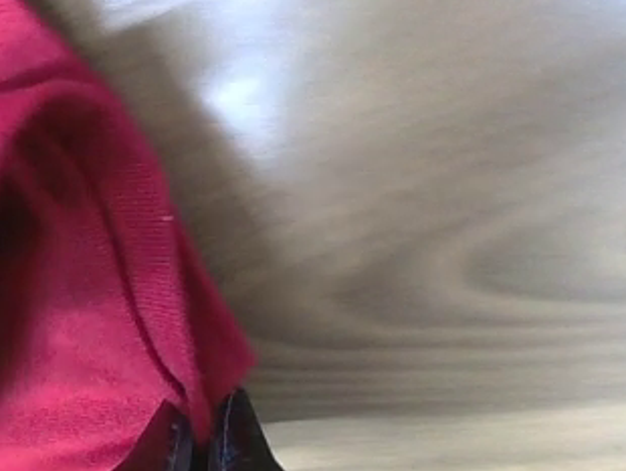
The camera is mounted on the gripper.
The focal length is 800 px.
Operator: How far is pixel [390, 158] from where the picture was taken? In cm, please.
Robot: Approx. 11.4 centimeters.
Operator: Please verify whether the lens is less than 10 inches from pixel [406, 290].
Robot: Yes.
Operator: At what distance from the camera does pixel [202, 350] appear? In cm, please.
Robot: Approx. 13.4 centimeters.
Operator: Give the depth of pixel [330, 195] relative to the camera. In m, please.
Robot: Approx. 0.119 meters.
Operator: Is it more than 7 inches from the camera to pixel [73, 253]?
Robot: No.
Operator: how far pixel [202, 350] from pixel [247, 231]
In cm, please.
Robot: Approx. 2.4 centimeters.
